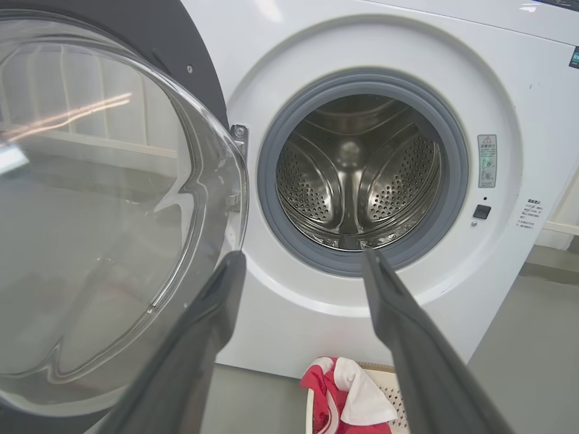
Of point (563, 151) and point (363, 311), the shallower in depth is point (563, 151).
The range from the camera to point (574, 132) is 37.0cm.
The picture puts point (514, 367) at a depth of 76.5cm.
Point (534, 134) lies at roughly 38.0cm from the camera.
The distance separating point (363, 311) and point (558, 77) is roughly 46.6cm.
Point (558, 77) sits 34.8cm from the camera.
